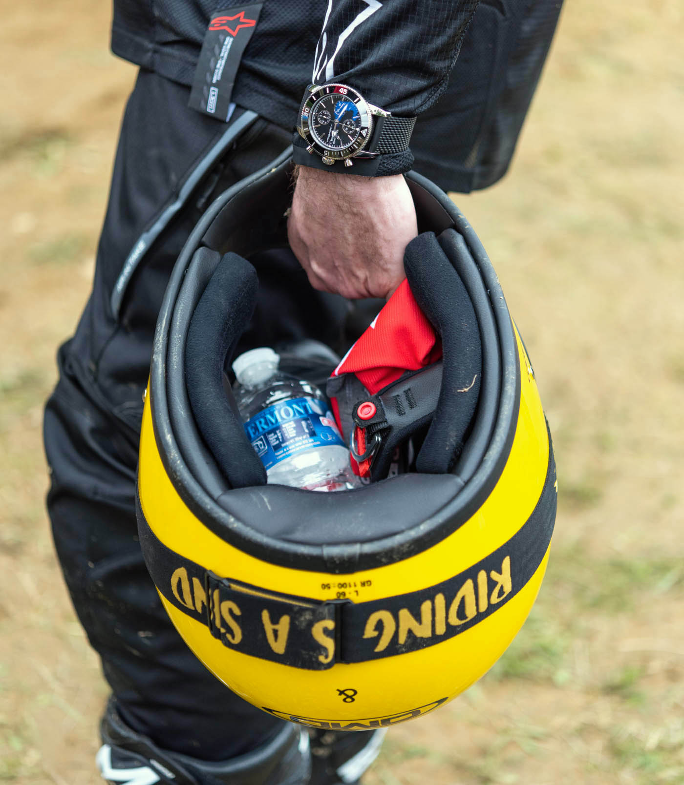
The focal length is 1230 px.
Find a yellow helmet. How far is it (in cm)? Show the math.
Location: (346, 552)
Endpoints: (248, 179), (401, 720)
Apparent span = √((401 − 248)² + (720 − 179)²) = 562 px
Physical span ≈ 30.5 cm
Depth = focal length × physical span ÷ apparent span = 1230 × 30.5 ÷ 562 = 66.8 cm
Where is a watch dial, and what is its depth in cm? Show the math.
Location: (334, 122)
Endpoints: (328, 93), (342, 149)
Apparent span = √((342 − 328)² + (149 − 93)²) = 58 px
Physical span ≈ 3.3 cm
Depth = focal length × physical span ÷ apparent span = 1230 × 3.3 ÷ 58 = 70.0 cm
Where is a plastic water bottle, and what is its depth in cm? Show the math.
Location: (290, 426)
Endpoints: (240, 356), (336, 489)
Apparent span = √((336 − 240)² + (489 − 356)²) = 164 px
Physical span ≈ 10.0 cm
Depth = focal length × physical span ÷ apparent span = 1230 × 10.0 ÷ 164 = 75.0 cm
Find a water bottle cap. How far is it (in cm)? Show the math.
Location: (254, 360)
Endpoints: (232, 368), (276, 352)
Apparent span = √((276 − 232)² + (368 − 352)²) = 47 px
Physical span ≈ 3.1 cm
Depth = focal length × physical span ÷ apparent span = 1230 × 3.1 ÷ 47 = 81.1 cm
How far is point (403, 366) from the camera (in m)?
0.724
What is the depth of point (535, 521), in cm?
68.9
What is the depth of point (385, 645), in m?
0.649
